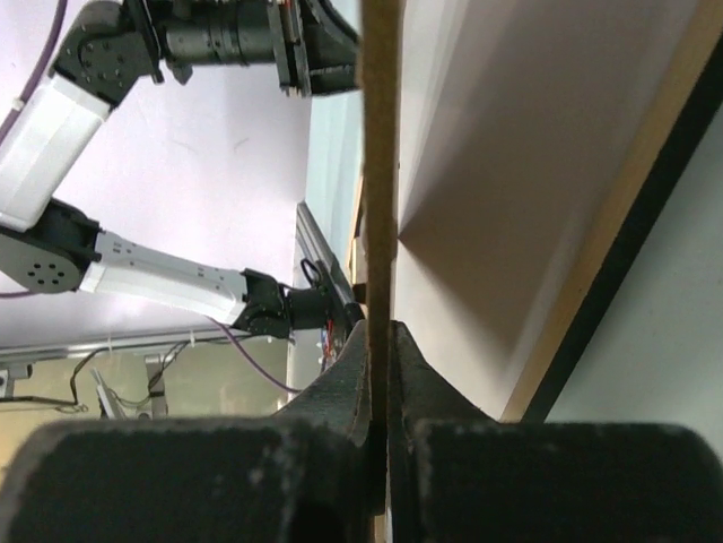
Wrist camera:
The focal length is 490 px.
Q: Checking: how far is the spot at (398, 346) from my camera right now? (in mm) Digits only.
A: 117
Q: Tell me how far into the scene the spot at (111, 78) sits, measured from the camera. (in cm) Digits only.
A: 44.4
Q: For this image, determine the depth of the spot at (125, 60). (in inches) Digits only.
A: 17.1
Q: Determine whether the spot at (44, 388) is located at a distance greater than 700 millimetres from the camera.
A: Yes.
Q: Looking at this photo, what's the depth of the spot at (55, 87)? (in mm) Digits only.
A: 445
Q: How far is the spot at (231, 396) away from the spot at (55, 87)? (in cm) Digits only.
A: 90.3
